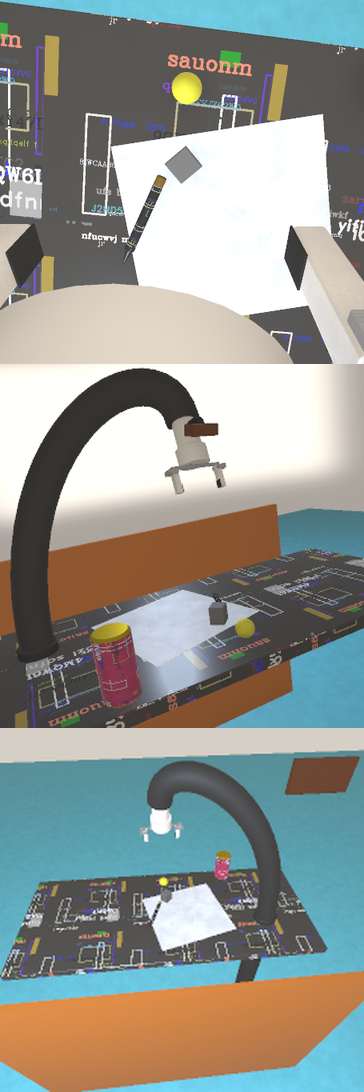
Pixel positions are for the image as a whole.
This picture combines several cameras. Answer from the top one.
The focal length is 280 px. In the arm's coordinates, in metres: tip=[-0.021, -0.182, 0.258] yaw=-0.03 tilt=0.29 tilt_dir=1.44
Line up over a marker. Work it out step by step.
Marker: pixel (144, 217)
Spot straight below the gripper: (180, 171)
Gap right in the image: about -0.054 m
Gap up in the image: about -0.069 m
Image right, in the arm's axes = (cos(yaw), sin(yaw)) = (cos(-0.03), sin(-0.03)) = (1.000, -0.030)
Image up, in the arm's axes = (-sin(yaw), cos(yaw)) = (0.030, 1.000)
Move = gap right * image right + gap up * image up = -0.054 * (1.000, -0.030) + (-0.069) * (0.030, 1.000) = (-0.056, -0.067) m
Goal = tip + move = (-0.021, -0.182) + (-0.056, -0.067) = (-0.077, -0.249) m
Length of the move = sqrt((-0.056)^2 + (-0.067)^2) = 0.087 m
Already lined up (within 0.02 m)? 0.087 >= 0.02, so no
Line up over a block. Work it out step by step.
Block: pixel (183, 165)
Spot straight below the gripper: (180, 171)
Gap right in the image: about 0.004 m
Gap up in the image: about 0.008 m
Image right, in the arm's axes = (cos(yaw), sin(yaw)) = (cos(-0.03), sin(-0.03)) = (1.000, -0.030)
Image up, in the arm's axes = (-sin(yaw), cos(yaw)) = (0.030, 1.000)
Move = gap right * image right + gap up * image up = 0.004 * (1.000, -0.030) + 0.008 * (0.030, 1.000) = (0.004, 0.008) m
Goal = tip + move = (-0.021, -0.182) + (0.004, 0.008) = (-0.017, -0.174) m
Length of the move = sqrt(0.004^2 + 0.008^2) = 0.009 m
Already lined up (within 0.02 m)? 0.009 < 0.02, so yes
